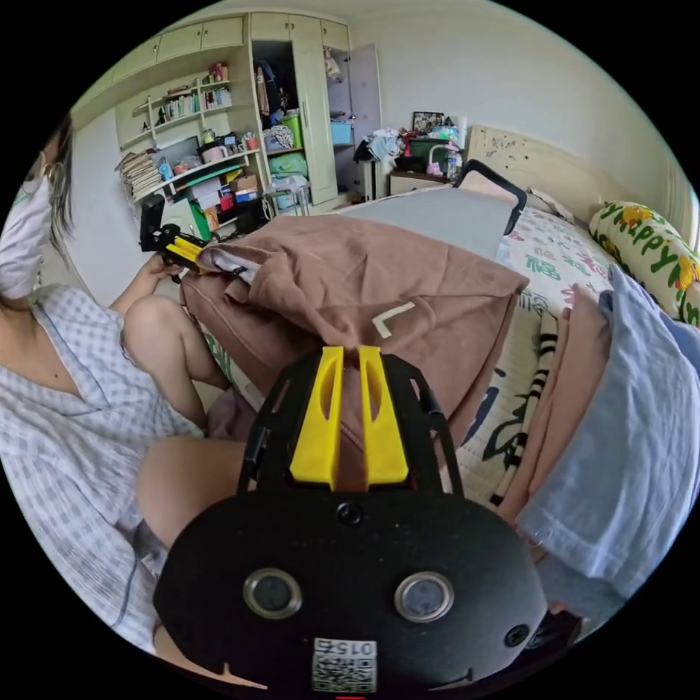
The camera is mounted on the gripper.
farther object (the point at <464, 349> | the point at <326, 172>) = the point at <326, 172>
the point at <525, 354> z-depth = 21cm
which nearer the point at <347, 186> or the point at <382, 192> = the point at <382, 192>
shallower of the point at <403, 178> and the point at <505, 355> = the point at <505, 355>
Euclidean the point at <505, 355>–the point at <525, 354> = 4cm
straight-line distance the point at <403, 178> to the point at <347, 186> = 134cm
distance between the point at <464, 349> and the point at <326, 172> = 275cm
